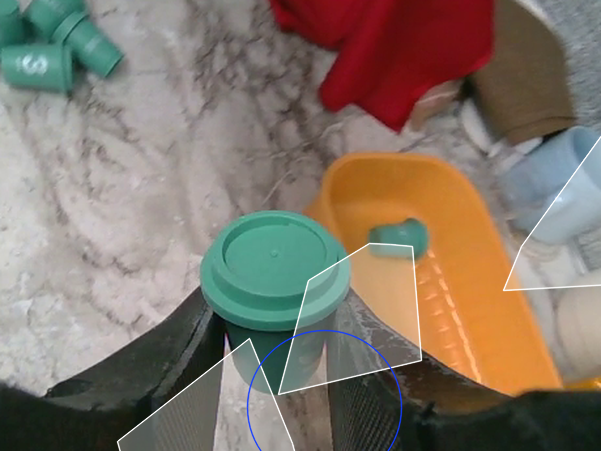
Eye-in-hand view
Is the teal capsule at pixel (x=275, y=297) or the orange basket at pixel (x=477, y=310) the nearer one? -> the teal capsule
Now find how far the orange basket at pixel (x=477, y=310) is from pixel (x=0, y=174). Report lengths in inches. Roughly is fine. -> 15 inches
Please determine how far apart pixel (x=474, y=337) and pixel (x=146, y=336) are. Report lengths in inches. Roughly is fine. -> 15 inches
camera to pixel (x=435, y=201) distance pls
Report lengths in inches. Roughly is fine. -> 18 inches
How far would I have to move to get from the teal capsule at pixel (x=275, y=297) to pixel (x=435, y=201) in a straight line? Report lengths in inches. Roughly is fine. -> 14 inches
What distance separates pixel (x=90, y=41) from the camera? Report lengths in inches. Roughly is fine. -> 14 inches
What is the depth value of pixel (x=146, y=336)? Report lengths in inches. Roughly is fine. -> 4 inches
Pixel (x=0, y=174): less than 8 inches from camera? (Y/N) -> N
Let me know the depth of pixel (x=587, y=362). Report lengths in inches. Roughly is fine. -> 19 inches
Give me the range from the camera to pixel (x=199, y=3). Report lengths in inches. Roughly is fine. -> 19 inches
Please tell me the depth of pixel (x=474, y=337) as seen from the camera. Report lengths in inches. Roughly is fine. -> 17 inches
